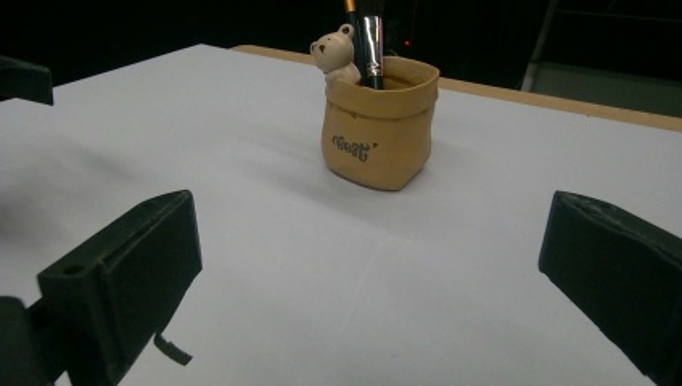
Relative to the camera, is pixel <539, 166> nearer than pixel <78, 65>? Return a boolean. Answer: True
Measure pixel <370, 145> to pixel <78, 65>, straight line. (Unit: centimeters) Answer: 118.0
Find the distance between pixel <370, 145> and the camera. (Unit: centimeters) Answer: 23.5
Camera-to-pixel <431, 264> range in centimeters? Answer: 20.2
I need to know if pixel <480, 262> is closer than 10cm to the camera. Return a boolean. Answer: False
